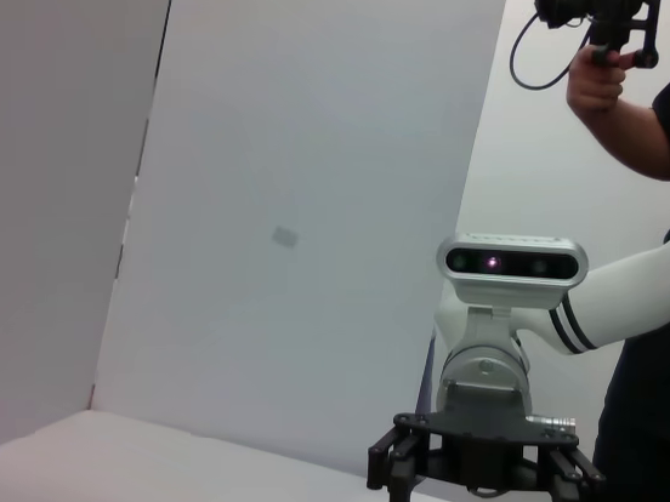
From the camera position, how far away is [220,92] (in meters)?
0.913

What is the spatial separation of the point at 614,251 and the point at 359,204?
0.960 metres

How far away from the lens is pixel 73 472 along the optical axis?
0.729 m

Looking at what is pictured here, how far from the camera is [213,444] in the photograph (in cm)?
89.2

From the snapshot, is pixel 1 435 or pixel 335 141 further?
pixel 335 141

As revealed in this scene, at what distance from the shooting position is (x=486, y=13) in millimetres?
875

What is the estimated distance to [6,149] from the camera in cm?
66.2

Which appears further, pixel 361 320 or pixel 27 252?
pixel 361 320

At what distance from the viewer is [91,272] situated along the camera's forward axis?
86.5 cm

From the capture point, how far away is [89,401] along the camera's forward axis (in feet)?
3.061

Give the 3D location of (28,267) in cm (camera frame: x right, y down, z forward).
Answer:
(-30.1, 1.6, 73.4)

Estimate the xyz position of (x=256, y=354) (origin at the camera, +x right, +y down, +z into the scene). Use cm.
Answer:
(-9.7, 12.9, 91.2)

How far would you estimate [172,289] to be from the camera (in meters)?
0.923

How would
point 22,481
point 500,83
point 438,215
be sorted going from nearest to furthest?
point 22,481 < point 438,215 < point 500,83

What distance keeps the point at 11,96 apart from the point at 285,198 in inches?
13.44

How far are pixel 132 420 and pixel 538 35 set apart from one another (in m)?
1.224

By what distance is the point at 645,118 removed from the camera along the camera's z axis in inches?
35.82

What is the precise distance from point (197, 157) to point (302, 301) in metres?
0.221

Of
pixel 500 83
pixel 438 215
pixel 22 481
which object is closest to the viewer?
pixel 22 481

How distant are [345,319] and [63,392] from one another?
33.9cm

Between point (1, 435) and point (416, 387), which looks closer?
point (1, 435)

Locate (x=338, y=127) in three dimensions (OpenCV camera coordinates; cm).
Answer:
(0.4, -14.9, 89.6)

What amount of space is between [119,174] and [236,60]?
0.648 feet
